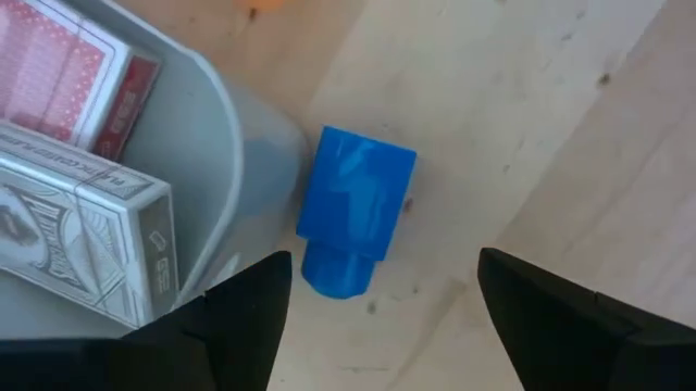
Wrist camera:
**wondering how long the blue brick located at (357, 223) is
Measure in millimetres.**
roughly 55 millimetres

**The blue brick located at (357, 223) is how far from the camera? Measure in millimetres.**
roughly 113 millimetres

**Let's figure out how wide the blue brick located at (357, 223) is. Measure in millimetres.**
roughly 31 millimetres

